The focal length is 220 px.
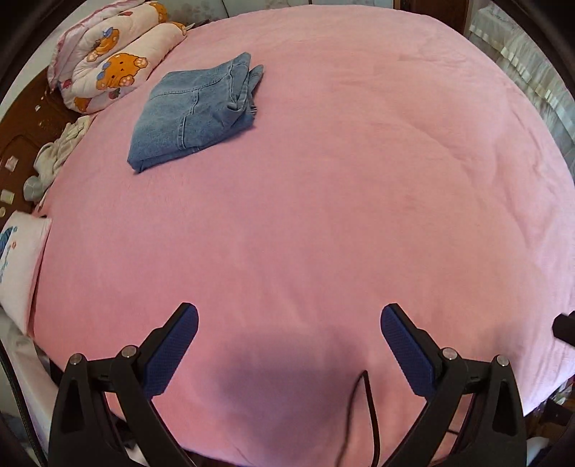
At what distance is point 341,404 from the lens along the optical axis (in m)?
0.178

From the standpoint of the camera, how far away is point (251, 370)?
20.5 cm

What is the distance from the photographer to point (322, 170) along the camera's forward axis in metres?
0.262

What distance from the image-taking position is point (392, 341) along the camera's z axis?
0.093 metres

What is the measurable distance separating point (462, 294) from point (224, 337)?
27.3 cm

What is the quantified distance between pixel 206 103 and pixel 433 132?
1.254 ft

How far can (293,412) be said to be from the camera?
18.2 centimetres

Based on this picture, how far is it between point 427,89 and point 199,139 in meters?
0.432

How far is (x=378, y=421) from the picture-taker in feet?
0.534

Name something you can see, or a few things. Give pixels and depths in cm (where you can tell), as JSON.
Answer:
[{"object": "pink bed", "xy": [341, 200], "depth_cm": 24.5}, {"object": "bear-print quilt", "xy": [114, 61]}]

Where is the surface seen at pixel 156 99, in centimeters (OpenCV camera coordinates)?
(-27.4, -30.1, 33.8)

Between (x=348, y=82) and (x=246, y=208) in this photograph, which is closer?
(x=246, y=208)

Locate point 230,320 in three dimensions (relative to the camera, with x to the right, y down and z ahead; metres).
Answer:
(-0.061, 0.086, 0.226)

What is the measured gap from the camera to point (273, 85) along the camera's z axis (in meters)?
0.350

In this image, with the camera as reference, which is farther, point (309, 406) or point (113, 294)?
point (113, 294)

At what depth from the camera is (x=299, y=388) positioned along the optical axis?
7.48 inches

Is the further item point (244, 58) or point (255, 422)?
point (244, 58)

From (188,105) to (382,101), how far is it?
355 mm
